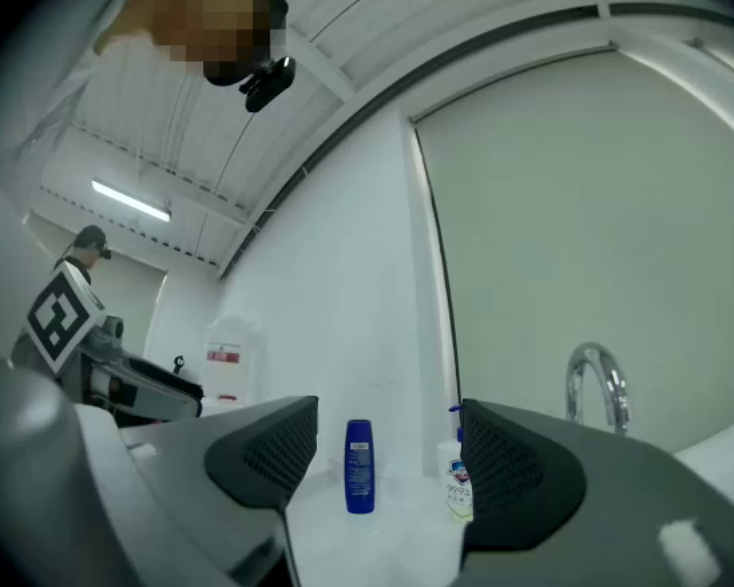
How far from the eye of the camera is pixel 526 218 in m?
0.463

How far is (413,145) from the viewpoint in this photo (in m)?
0.887

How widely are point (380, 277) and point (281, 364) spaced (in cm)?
58.7

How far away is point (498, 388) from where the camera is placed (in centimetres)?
38.4

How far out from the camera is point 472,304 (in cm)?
50.2

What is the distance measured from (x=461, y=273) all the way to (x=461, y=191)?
0.336 m

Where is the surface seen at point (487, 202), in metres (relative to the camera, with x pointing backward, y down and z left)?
(-0.566, -0.304, -0.387)

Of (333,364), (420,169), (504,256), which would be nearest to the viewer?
(504,256)

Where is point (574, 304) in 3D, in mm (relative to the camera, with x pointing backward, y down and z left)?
(-324, 18, -467)

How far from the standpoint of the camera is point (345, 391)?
1.696 ft

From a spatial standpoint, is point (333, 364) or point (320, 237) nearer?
point (333, 364)

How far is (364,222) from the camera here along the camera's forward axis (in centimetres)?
73.0

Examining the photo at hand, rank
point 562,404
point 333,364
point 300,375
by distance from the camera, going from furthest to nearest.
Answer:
point 300,375 > point 333,364 > point 562,404

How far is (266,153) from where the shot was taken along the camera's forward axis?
5.233 ft

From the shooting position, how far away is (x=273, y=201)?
1994 mm

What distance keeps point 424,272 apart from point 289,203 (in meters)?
1.589

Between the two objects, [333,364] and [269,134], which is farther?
[269,134]

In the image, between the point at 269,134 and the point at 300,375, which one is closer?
the point at 300,375

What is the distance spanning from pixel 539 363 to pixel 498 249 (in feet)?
1.059

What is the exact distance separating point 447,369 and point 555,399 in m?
0.264

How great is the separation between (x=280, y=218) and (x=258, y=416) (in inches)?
76.22

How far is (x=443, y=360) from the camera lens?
473 mm

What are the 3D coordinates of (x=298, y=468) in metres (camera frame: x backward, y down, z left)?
(-0.068, 0.074, 0.031)
